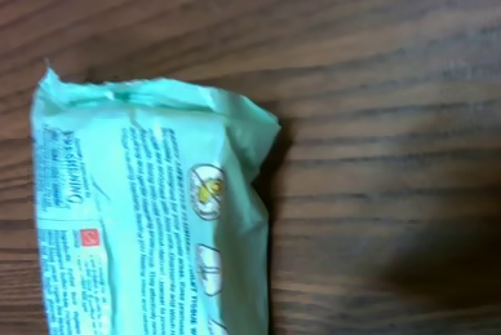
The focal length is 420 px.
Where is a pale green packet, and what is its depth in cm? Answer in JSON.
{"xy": [154, 145], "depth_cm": 10.3}
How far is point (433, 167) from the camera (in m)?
0.11
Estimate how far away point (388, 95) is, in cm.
11.1
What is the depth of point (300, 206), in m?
0.12
